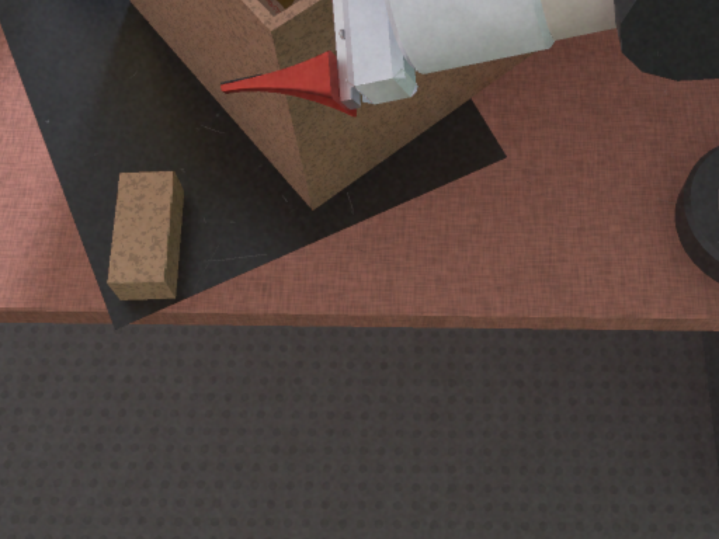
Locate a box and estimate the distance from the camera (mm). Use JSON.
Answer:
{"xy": [146, 236], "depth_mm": 682}

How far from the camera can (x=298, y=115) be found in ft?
1.978

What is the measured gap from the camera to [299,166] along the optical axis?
66.4cm

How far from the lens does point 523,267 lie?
0.691 metres

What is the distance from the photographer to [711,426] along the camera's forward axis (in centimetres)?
154.5

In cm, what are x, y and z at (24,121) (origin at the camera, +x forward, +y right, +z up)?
(76.7, -26.7, 11.9)

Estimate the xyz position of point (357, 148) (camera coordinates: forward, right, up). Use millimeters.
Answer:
(689, -1, 89)

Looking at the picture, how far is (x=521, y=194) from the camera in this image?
71.5cm

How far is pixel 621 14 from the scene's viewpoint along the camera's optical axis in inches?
14.36

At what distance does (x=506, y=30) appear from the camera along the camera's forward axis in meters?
0.393

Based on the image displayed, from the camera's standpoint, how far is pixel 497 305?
681mm
